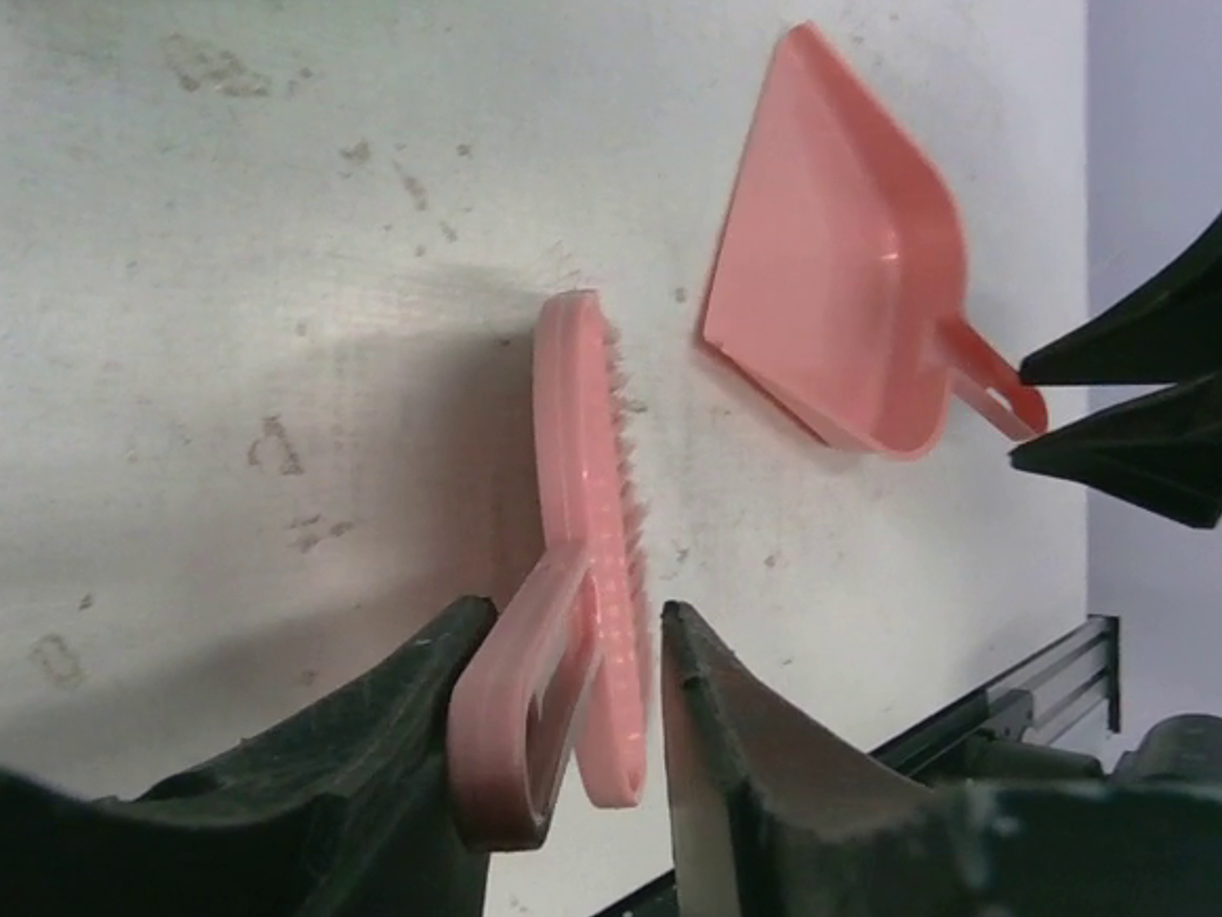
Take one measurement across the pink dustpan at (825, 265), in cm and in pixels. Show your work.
True size ~ 15.7 cm
Edge pixels: (757, 112), (912, 457)
Size in pixels = sqrt((912 - 757)**2 + (457 - 112)**2) = 378 px
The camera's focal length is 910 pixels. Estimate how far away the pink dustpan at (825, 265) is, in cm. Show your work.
Distance = focal length * true size / size in pixels = 910 * 15.7 / 378 = 37.8 cm
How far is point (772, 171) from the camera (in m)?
0.34
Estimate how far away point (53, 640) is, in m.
0.17
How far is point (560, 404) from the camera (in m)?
0.19
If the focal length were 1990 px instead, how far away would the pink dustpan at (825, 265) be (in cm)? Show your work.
Distance = focal length * true size / size in pixels = 1990 * 15.7 / 378 = 82.7 cm
